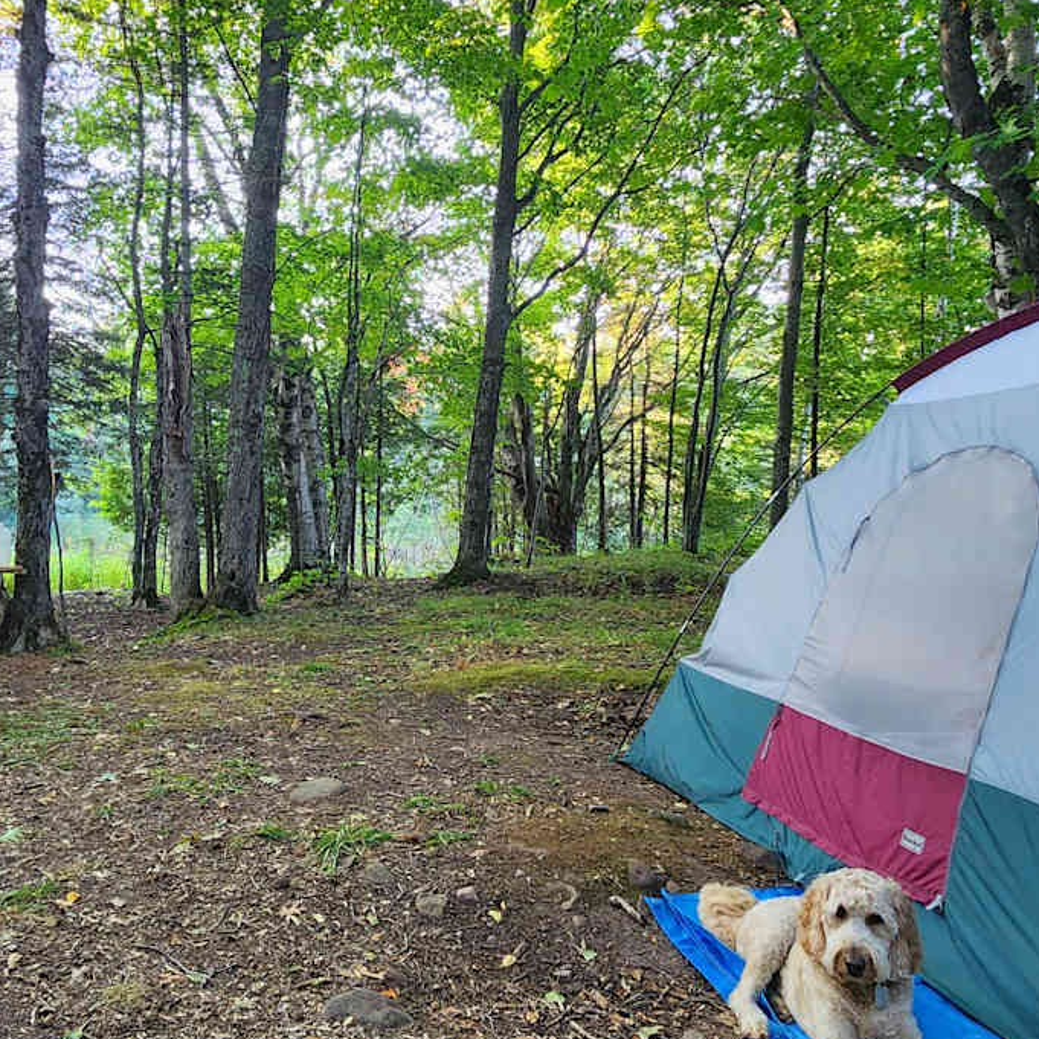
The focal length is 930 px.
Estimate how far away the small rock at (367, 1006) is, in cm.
340.6
